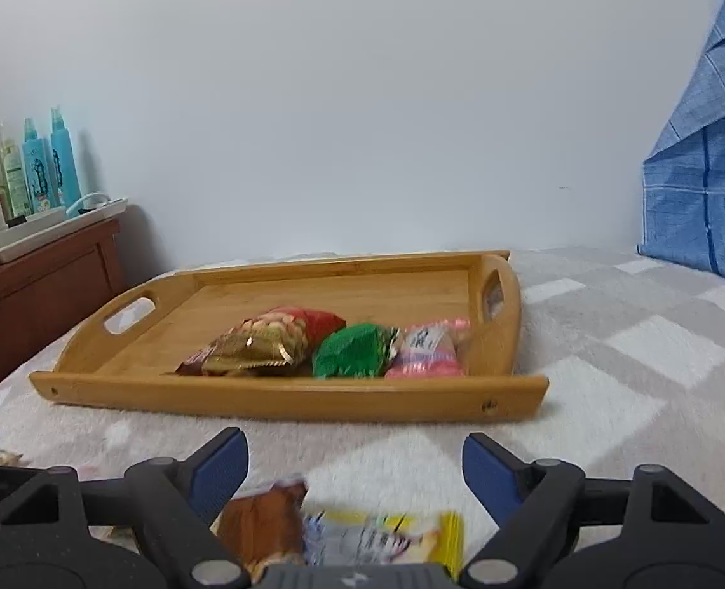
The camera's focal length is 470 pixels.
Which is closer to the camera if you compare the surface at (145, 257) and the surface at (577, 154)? surface at (577, 154)
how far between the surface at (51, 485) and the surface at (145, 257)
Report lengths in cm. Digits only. 79.7
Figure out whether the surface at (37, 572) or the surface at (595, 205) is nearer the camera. surface at (37, 572)
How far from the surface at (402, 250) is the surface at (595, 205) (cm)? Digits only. 29.4
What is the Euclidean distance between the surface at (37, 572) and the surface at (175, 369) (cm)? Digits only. 30.7
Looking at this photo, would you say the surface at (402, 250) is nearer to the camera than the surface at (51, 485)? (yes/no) no
